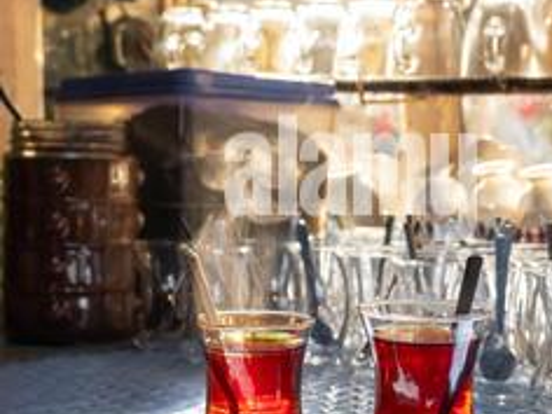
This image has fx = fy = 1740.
From where the picture was taken, the jar lid at [69, 139] is about 1.38 metres away.
The jar lid at [69, 139] and point [202, 29] sit about 0.33 metres from each other.
Point [3, 15] appears at a camera distance of 1.66 metres.
Taking depth into account, point [3, 15] and point [225, 380] are 0.81 metres apart.
Point [225, 380] is at a depth of 0.94 metres.
